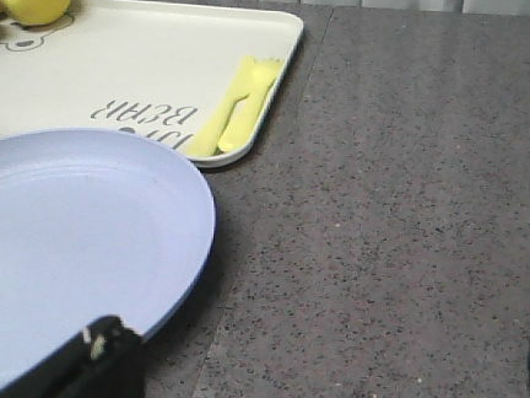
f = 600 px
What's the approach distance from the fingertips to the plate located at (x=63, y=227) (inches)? 10.5 in
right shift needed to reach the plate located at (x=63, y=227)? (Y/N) N
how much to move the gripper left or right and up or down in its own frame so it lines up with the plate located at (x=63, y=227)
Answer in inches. 6.9 in left; 3.7 in down
